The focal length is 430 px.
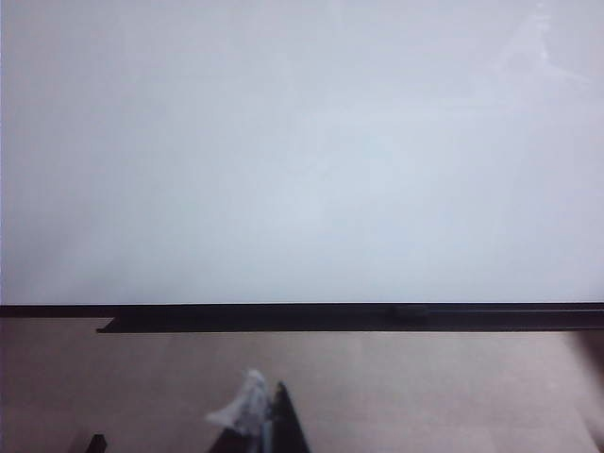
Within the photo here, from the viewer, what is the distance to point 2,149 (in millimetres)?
371

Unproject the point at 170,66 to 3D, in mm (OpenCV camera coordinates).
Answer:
(-108, -124, 332)

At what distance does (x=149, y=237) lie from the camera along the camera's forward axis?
0.409 metres

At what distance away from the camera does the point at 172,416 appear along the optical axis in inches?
14.61

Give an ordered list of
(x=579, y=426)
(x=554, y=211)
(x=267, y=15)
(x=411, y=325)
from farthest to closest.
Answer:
(x=411, y=325) → (x=554, y=211) → (x=579, y=426) → (x=267, y=15)

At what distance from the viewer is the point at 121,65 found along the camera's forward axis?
0.332m

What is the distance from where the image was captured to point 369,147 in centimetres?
35.9

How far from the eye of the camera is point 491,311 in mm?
437

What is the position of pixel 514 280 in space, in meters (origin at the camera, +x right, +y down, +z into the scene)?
(0.201, 0.052, 0.423)

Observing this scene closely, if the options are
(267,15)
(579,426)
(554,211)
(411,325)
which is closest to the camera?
(267,15)

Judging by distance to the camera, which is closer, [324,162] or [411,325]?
[324,162]

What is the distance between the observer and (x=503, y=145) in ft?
1.172

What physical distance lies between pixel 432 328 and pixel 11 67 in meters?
0.432

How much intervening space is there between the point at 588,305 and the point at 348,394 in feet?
0.855

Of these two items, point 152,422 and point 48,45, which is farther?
point 152,422

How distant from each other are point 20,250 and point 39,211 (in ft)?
0.174

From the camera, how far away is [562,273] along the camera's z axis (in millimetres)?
418

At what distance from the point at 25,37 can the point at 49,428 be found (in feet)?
1.047

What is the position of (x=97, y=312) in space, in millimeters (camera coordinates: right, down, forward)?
(-226, 91, 459)

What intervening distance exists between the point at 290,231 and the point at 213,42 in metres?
0.171

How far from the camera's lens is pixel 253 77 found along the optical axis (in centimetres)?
33.4

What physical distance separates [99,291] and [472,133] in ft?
1.270

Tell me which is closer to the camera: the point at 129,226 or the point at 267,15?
the point at 267,15
